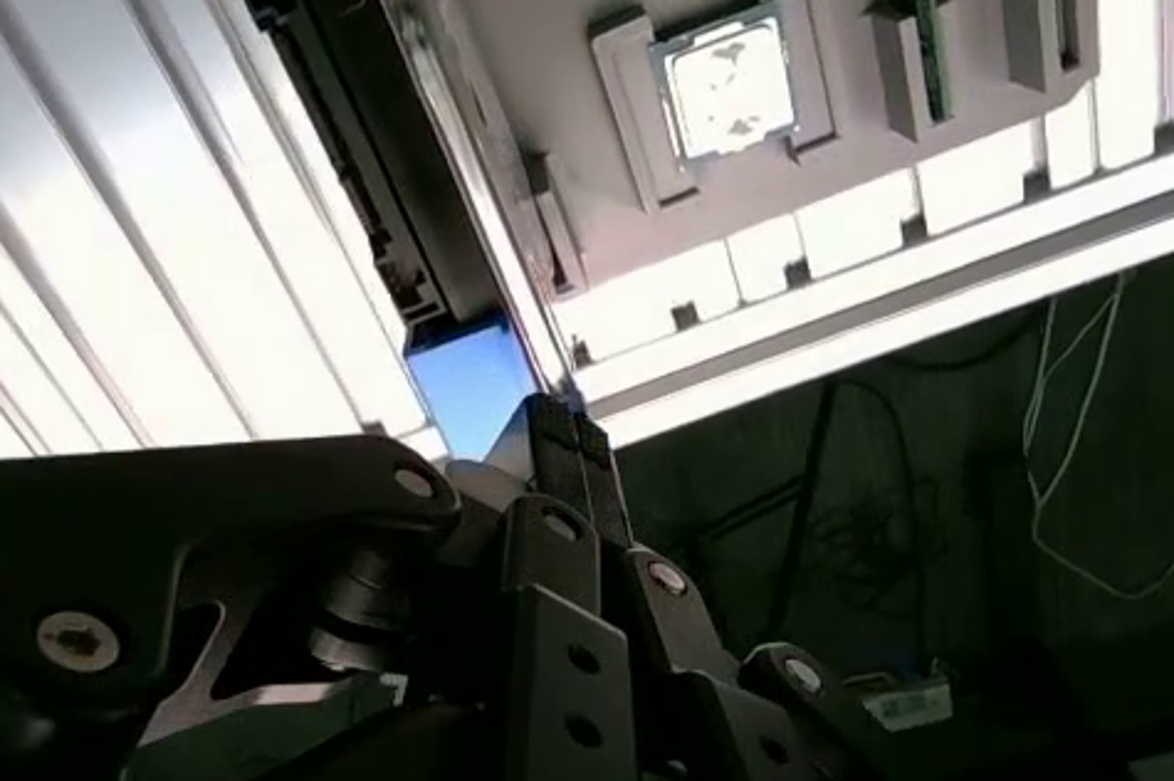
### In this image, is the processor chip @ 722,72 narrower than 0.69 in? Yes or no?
No

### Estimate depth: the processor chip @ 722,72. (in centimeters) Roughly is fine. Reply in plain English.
The processor chip @ 722,72 has a depth from the camera of 28 cm.

